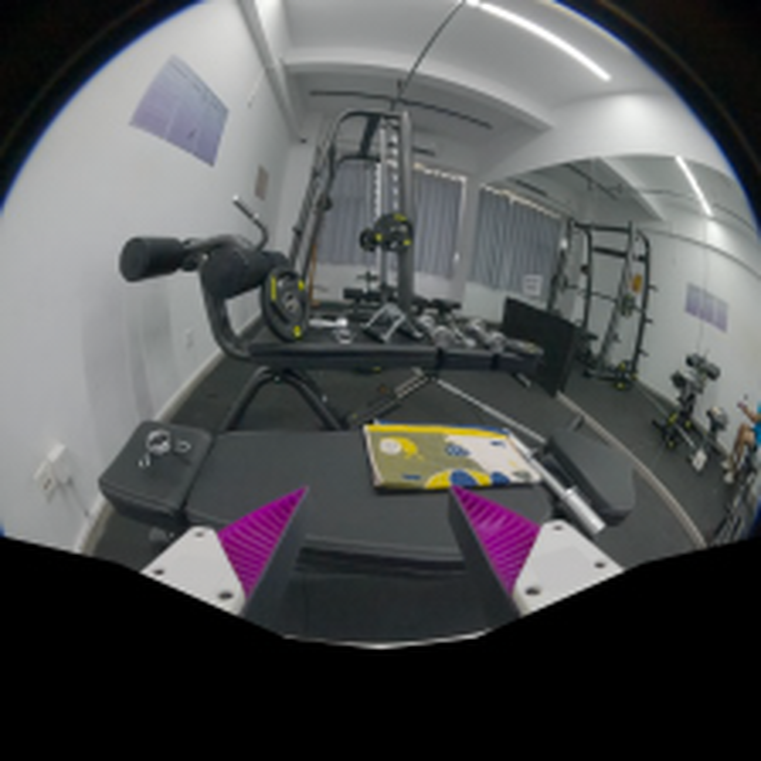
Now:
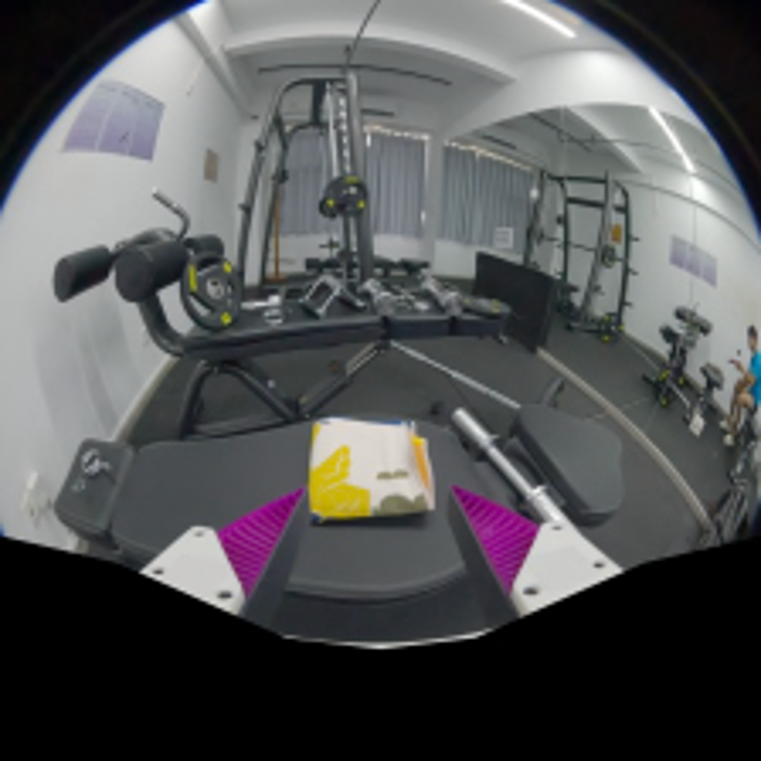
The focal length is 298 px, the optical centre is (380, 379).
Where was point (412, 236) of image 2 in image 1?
[443, 276]
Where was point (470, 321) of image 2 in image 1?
[510, 358]
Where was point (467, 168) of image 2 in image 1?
[499, 212]
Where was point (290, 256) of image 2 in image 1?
[324, 284]
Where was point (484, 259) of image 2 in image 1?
[512, 305]
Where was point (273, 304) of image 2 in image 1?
[341, 325]
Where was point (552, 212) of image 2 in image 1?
[576, 260]
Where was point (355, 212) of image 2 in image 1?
[399, 249]
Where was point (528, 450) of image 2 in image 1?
[560, 462]
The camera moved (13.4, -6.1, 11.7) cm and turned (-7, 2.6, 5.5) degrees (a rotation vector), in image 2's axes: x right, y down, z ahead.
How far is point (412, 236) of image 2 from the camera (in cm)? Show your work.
In image 1: (443, 276)
Lens distortion: too large to triangulate
Depth by eye ≈ 451.2 cm
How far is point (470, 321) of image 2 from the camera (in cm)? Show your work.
In image 1: (510, 358)
Lens distortion: too large to triangulate
Depth by eye ≈ 97.7 cm
